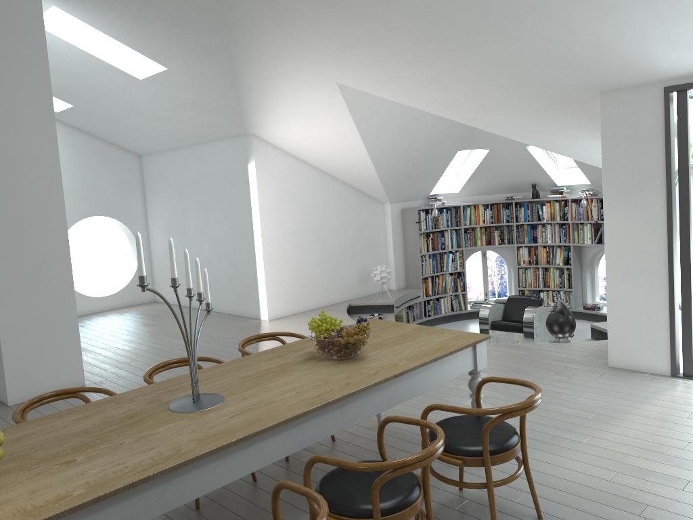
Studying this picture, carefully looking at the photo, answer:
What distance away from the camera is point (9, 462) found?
236 cm

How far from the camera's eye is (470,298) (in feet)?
88.4

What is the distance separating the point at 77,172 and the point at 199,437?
8.53m

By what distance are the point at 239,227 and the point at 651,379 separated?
5.69 meters

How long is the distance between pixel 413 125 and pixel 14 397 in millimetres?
5469

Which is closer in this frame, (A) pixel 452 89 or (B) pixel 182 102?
(A) pixel 452 89

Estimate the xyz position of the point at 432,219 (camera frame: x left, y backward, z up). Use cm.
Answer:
(-147, -1027, 38)

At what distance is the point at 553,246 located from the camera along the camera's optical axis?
10.5 m

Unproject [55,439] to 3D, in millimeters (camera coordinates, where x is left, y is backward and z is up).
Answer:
(1246, -2572, -845)

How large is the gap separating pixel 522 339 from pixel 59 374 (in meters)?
5.74

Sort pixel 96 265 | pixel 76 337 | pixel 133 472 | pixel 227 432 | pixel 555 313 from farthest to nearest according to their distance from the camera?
pixel 96 265, pixel 555 313, pixel 76 337, pixel 227 432, pixel 133 472

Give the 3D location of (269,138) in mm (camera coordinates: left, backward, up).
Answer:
(1058, -8264, 1426)

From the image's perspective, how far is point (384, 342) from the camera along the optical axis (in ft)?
12.4

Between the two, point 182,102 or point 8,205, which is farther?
point 182,102

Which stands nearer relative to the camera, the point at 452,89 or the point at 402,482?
the point at 402,482

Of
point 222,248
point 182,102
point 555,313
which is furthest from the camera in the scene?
point 222,248

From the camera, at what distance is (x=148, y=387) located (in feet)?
10.5

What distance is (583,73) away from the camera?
5008 mm

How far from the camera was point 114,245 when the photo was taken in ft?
56.9

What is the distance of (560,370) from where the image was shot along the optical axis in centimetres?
544

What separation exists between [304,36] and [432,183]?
16.8 feet

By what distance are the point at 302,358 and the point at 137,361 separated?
3947 mm

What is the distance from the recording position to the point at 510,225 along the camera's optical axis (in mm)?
10539
